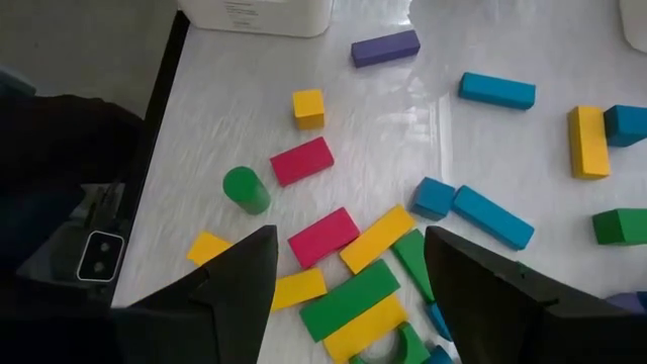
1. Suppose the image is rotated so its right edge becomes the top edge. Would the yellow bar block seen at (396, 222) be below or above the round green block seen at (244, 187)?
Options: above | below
above
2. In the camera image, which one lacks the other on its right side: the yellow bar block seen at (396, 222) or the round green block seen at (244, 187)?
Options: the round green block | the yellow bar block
the yellow bar block
